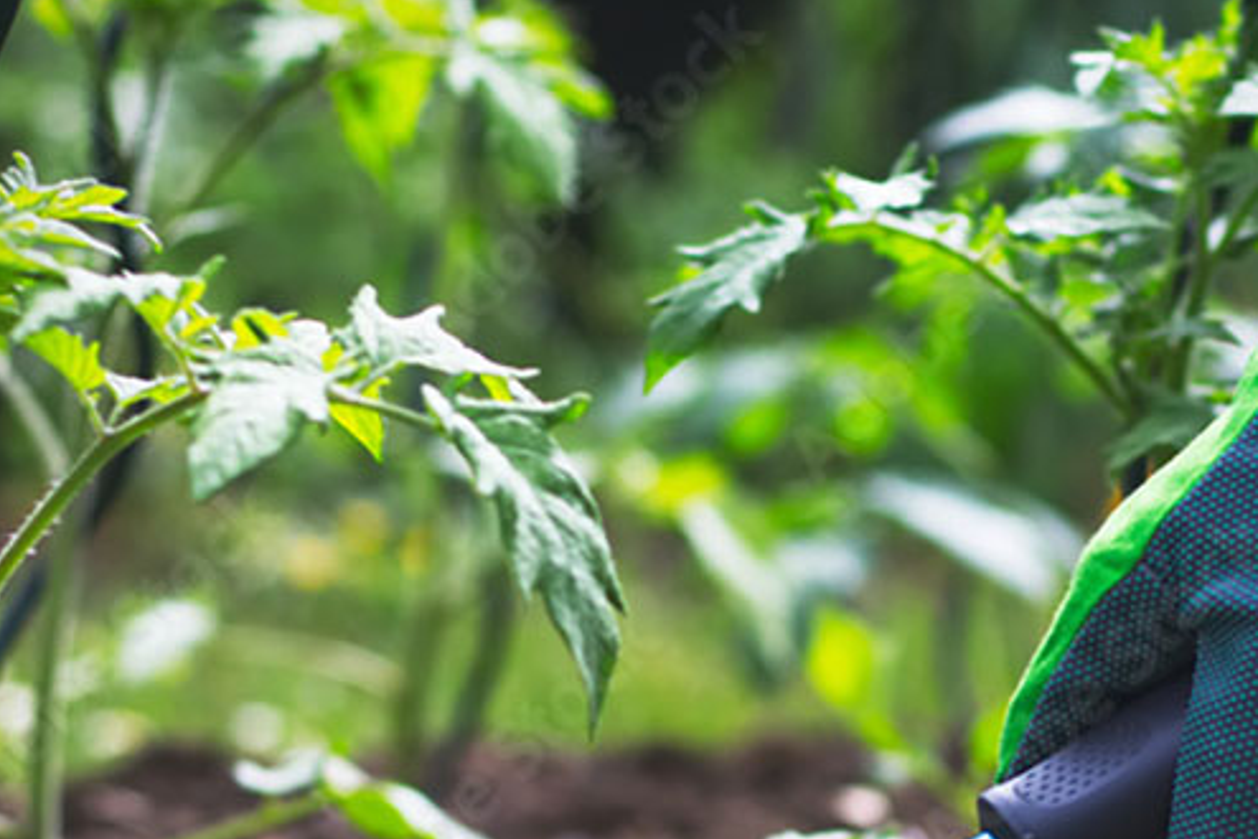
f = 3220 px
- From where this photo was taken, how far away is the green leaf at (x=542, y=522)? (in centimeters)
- About 65.8 centimeters
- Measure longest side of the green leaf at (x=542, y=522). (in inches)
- About 2.7 inches
